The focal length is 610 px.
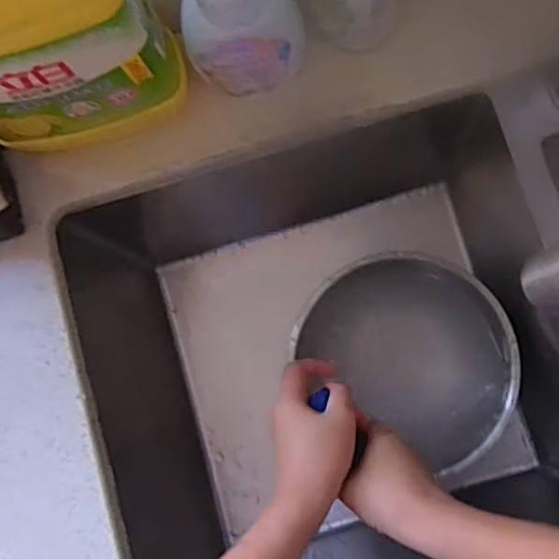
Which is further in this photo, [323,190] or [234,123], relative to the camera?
[323,190]

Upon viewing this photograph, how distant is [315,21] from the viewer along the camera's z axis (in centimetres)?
46.1

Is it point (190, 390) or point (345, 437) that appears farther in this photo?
point (190, 390)

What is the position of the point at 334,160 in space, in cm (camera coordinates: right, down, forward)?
(6.6, -13.9, 71.0)

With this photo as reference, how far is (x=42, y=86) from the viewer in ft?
1.28

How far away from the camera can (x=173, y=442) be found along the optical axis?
644mm

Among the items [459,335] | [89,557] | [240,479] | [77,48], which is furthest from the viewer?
[240,479]

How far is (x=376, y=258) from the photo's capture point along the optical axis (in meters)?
0.59

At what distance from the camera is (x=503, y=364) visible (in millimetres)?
573

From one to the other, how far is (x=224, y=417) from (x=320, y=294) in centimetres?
18.5

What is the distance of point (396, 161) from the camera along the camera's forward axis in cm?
69.4

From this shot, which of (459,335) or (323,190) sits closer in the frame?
(459,335)

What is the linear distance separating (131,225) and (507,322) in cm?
39.9

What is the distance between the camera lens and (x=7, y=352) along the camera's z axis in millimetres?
491

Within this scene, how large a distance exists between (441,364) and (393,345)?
5.2 centimetres

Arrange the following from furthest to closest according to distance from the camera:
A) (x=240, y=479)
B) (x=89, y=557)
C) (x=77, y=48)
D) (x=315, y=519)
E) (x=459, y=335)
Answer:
(x=240, y=479) > (x=459, y=335) > (x=89, y=557) > (x=315, y=519) > (x=77, y=48)

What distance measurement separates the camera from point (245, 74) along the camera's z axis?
0.45m

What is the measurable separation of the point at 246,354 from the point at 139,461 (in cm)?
15.7

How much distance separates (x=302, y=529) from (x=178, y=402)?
0.29 m

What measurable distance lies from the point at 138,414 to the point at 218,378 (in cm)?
9.8

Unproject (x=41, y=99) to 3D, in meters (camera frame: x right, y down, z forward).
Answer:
(-0.149, -0.114, 0.405)

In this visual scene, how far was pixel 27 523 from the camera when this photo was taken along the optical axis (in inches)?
18.48

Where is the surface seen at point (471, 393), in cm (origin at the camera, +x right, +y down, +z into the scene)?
(19.0, 11.3, 58.8)
